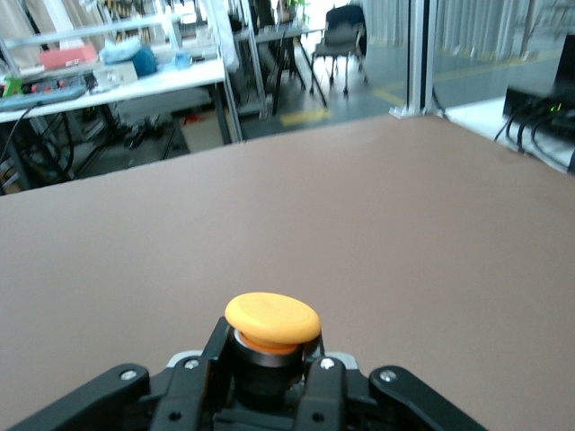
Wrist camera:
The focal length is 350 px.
The button appears at a camera distance of 122 mm.
